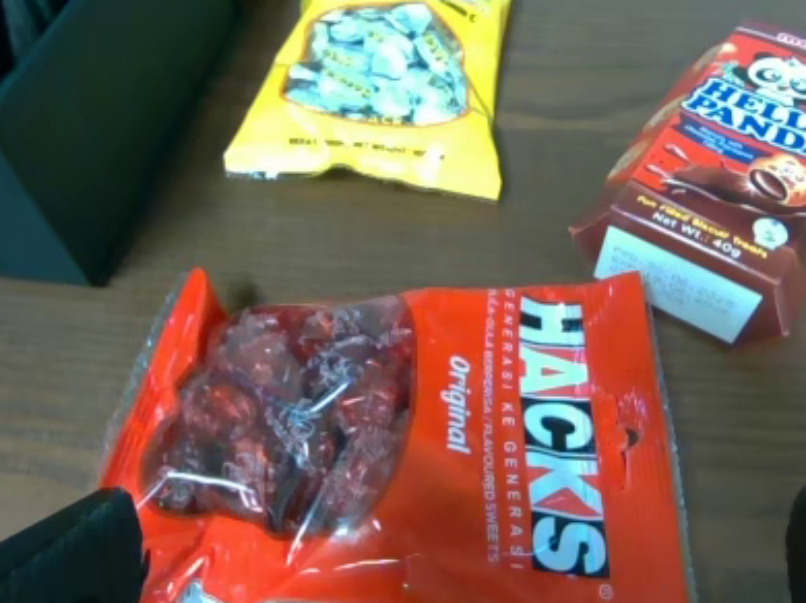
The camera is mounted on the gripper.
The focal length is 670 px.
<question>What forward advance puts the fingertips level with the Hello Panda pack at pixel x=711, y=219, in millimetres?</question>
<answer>139</answer>
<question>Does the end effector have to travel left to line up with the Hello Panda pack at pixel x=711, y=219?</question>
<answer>No.</answer>
